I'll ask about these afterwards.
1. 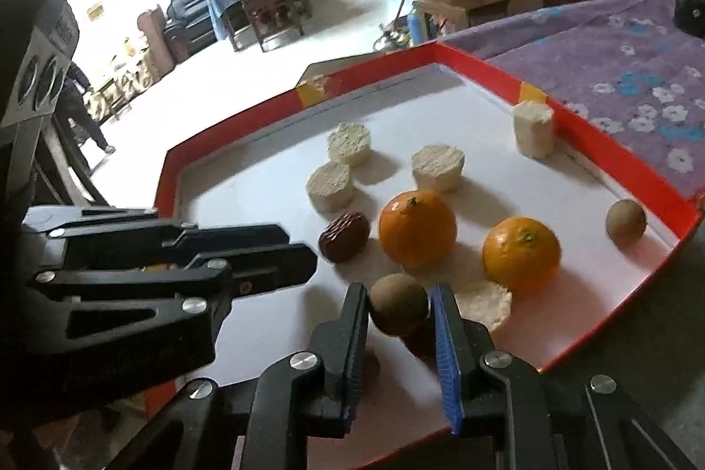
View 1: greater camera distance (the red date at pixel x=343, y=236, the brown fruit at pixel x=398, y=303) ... the red date
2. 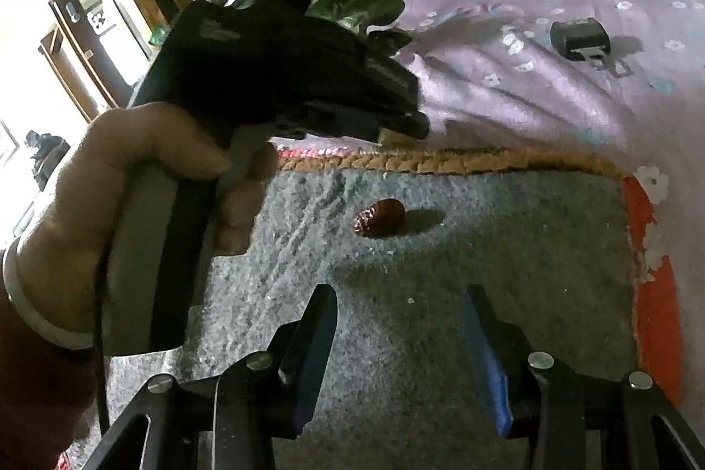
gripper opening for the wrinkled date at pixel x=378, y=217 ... 29 millimetres
